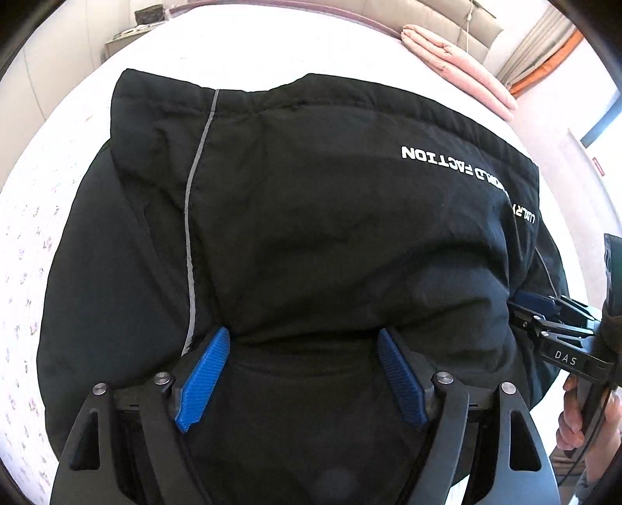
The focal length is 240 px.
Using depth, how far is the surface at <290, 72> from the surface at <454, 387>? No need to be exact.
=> 44 cm
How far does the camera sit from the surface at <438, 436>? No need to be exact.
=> 5 cm
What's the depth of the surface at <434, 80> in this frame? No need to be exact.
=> 59 cm
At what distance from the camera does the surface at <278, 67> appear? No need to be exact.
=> 30 cm
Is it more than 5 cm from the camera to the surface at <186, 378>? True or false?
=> true
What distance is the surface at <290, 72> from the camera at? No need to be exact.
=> 30 cm
